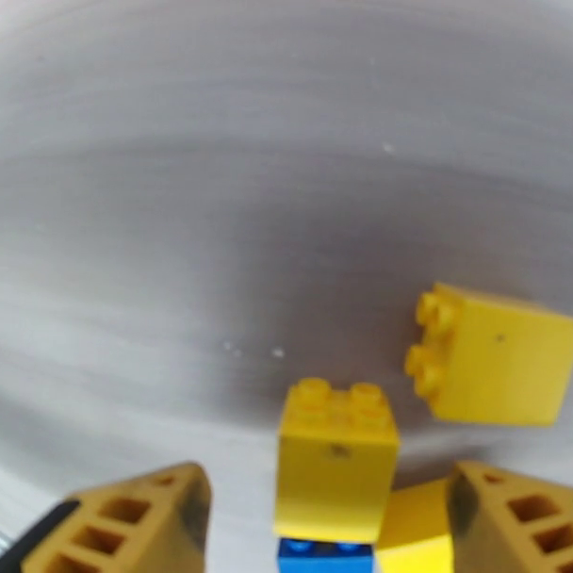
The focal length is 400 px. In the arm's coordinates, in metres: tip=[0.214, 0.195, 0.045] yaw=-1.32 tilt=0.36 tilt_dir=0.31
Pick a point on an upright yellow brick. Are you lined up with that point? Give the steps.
Upright yellow brick: at (335, 462)
Going straight down, the gripper lands at: (342, 475)
Error right in the picture ≈ -0.002 m
Error up in the picture ≈ 0.005 m
Picture right, in the arm's axes = (cos(yaw), sin(yaw)) = (cos(-1.32), sin(-1.32)) = (0.248, -0.969)
Picture up, in the arm's axes = (-sin(yaw), cos(yaw)) = (0.969, 0.248)
Move = error right × picture right + error up × picture up = -0.002 × (0.248, -0.969) + 0.005 × (0.969, 0.248) = (0.004, 0.003) m
Target = tip + move = (0.214, 0.195) + (0.004, 0.003) = (0.218, 0.198) m
Length of the move = √(0.004² + 0.003²) = 0.005 m
Lined up (within 0.02 m)? 0.005 < 0.02, so yes
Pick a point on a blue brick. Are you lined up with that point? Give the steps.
Blue brick: at (327, 557)
Going straight down, the gripper lands at: (342, 475)
Error right in the picture ≈ -0.005 m
Error up in the picture ≈ -0.037 m
Picture right, in the arm's axes = (cos(yaw), sin(yaw)) = (cos(-1.32), sin(-1.32)) = (0.248, -0.969)
Picture up, in the arm's axes = (-sin(yaw), cos(yaw)) = (0.969, 0.248)
Move = error right × picture right + error up × picture up = -0.005 × (0.248, -0.969) + (-0.037) × (0.969, 0.248) = (-0.037, -0.004) m
Target = tip + move = (0.214, 0.195) + (-0.037, -0.004) = (0.177, 0.191) m
Length of the move = √((-0.037)² + (-0.004)²) = 0.037 m
Lined up (within 0.02 m)? 0.037 ≥ 0.02, so no
